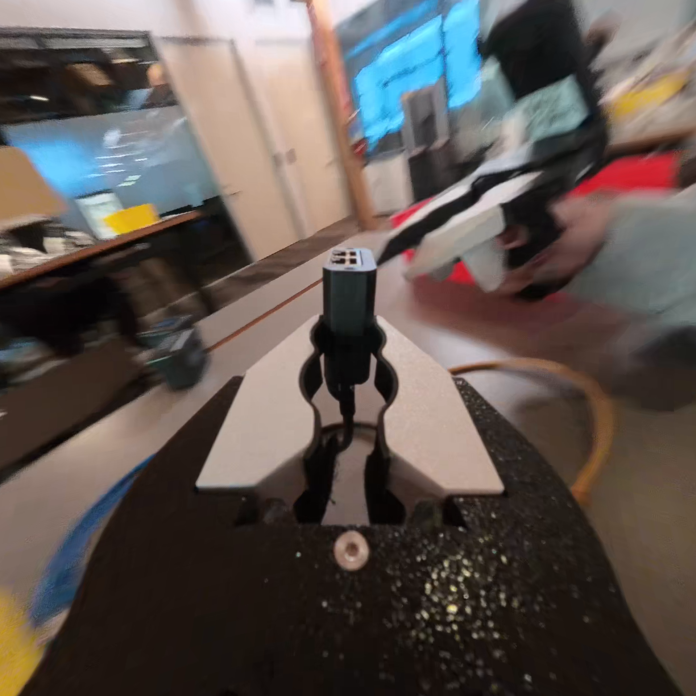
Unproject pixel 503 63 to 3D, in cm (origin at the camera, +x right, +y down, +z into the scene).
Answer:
(10.5, -19.1, 19.6)

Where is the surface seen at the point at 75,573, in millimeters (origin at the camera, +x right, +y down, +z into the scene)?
(-208, 173, 224)

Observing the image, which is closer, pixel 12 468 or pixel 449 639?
pixel 449 639

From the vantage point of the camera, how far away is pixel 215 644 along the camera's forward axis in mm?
40

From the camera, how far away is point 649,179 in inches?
14.64

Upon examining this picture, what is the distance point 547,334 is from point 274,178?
4.759 m

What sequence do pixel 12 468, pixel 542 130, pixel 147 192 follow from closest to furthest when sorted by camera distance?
pixel 542 130 → pixel 12 468 → pixel 147 192

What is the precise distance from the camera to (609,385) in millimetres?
232

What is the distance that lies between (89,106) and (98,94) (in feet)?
0.516

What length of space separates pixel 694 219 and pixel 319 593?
30.0cm

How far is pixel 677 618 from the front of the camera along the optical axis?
127 mm

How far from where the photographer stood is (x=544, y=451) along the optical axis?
20.3 cm

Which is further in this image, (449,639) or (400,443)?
(400,443)

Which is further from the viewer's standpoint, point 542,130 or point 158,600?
point 542,130

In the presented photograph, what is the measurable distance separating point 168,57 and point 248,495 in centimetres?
471.8

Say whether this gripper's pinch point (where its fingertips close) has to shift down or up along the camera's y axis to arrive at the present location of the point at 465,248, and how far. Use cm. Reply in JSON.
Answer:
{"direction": "up", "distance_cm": 4.3}

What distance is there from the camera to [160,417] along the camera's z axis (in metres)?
0.369

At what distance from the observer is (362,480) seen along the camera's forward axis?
222 millimetres

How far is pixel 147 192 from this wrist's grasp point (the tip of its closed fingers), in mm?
4121

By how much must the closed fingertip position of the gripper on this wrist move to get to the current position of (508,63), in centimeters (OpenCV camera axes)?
(10.6, -17.3, 4.4)

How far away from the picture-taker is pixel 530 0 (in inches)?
6.52

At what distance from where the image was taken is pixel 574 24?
0.165m

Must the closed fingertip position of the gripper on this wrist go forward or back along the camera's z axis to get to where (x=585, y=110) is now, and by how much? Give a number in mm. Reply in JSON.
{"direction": "forward", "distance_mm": 39}

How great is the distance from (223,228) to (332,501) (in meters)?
4.343

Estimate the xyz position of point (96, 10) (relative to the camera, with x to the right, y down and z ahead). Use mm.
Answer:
(-2266, -3036, 2628)

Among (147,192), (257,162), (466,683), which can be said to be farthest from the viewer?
(257,162)

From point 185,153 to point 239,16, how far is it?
1759 mm
